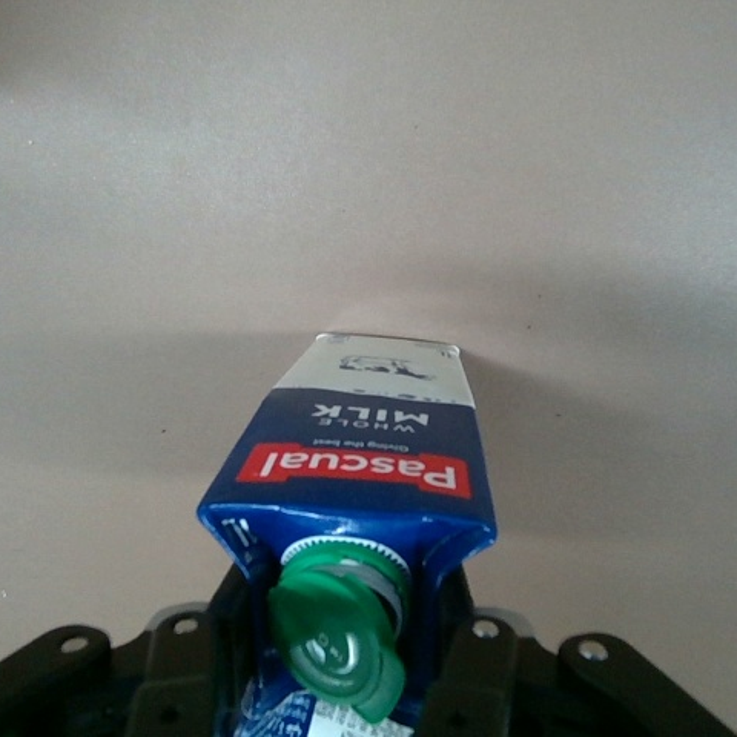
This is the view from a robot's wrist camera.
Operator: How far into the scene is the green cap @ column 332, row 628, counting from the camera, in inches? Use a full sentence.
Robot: The depth of the green cap @ column 332, row 628 is 5.0 in.
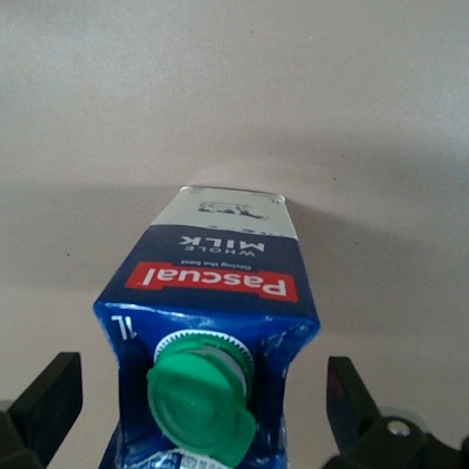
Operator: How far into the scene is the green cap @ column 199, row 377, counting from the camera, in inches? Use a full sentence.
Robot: The depth of the green cap @ column 199, row 377 is 4.7 in.
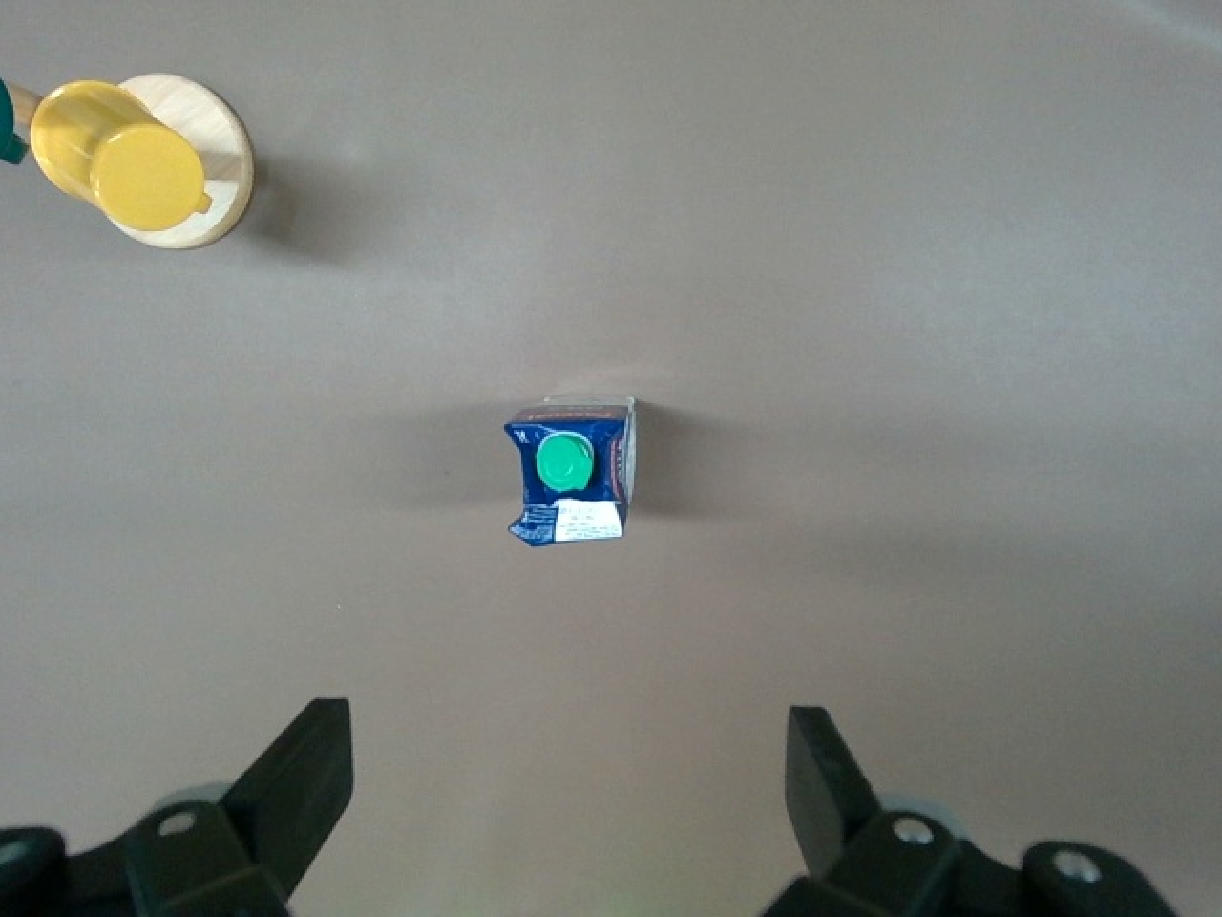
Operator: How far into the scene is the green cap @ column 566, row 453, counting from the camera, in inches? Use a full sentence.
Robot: The depth of the green cap @ column 566, row 453 is 16.5 in.
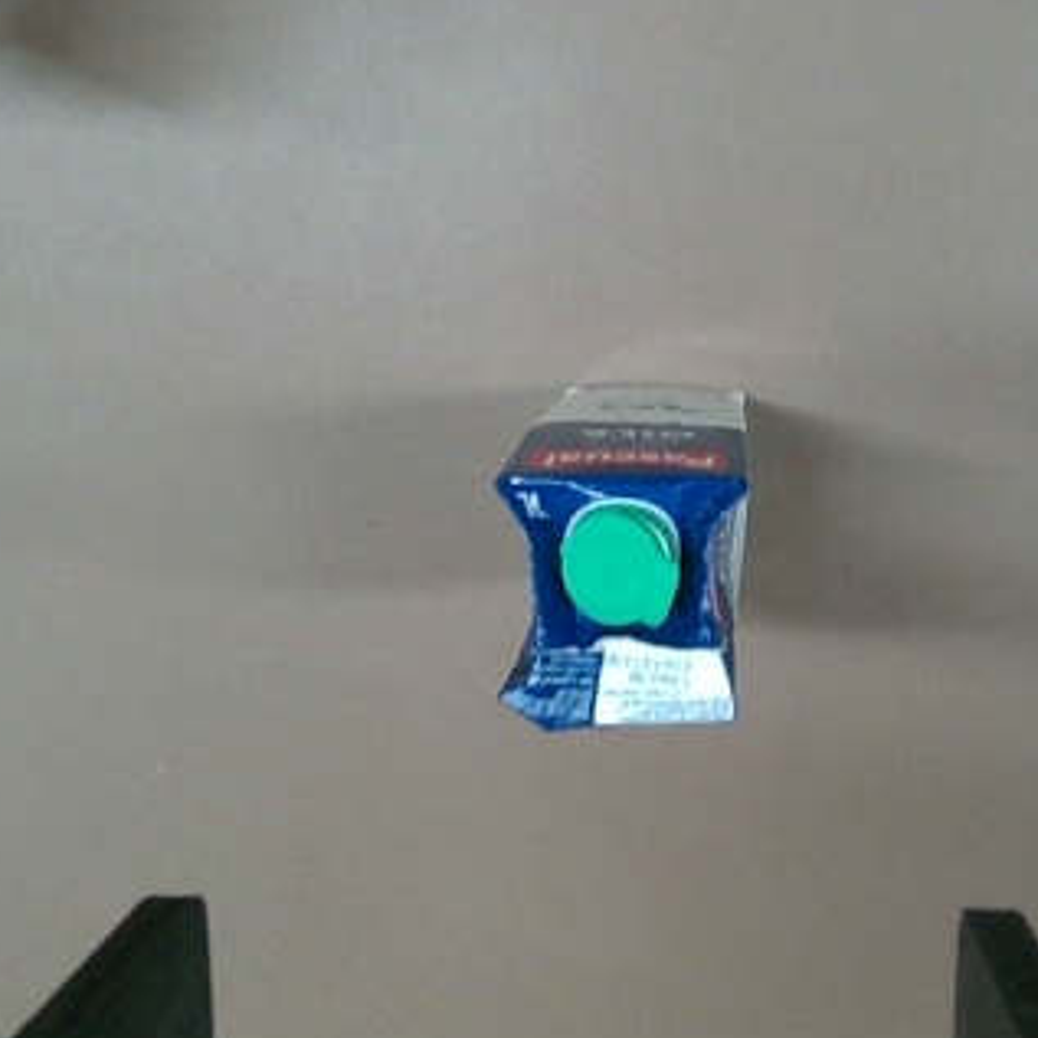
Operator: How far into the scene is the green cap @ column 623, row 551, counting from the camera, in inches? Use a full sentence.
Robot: The depth of the green cap @ column 623, row 551 is 13.5 in.
